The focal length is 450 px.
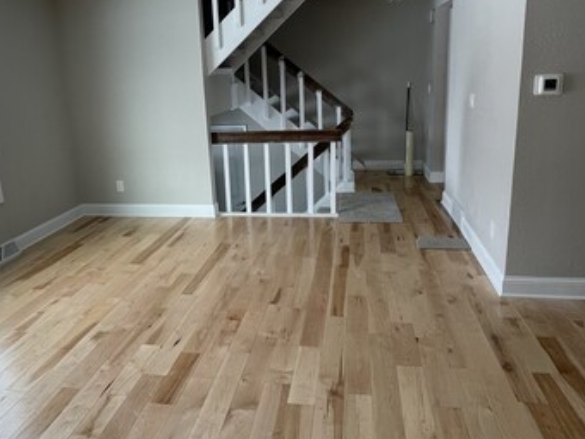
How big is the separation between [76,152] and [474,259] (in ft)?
13.0

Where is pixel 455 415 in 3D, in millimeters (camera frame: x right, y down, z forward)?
(682, 817, 2032)

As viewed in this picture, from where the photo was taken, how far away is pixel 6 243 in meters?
3.78

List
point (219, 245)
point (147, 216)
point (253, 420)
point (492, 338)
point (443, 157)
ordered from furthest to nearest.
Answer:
point (443, 157)
point (147, 216)
point (219, 245)
point (492, 338)
point (253, 420)

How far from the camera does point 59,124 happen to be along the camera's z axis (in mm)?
4403

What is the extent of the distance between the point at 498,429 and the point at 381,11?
5.52m

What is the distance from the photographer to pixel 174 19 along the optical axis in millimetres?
4125

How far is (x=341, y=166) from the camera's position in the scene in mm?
5231

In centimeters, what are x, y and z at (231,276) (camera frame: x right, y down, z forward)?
(-46, 40, 338)

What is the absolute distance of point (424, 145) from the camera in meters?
6.50

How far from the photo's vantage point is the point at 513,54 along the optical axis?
2.71 metres

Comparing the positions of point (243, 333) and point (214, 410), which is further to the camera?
point (243, 333)

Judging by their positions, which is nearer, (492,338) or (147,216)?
(492,338)

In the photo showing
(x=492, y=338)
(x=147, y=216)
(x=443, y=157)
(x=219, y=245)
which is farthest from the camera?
(x=443, y=157)

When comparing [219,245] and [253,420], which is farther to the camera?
[219,245]

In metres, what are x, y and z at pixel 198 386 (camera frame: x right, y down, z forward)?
(-0.45, 0.79, 2.23)

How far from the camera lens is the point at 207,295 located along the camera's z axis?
3121mm

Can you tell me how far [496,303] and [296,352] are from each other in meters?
1.33

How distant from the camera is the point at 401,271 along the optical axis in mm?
3398

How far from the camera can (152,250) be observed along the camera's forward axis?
154 inches

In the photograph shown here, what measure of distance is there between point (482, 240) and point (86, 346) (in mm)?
2783

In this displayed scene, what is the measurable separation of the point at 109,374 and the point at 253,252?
66.1 inches

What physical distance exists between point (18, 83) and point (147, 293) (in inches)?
91.2
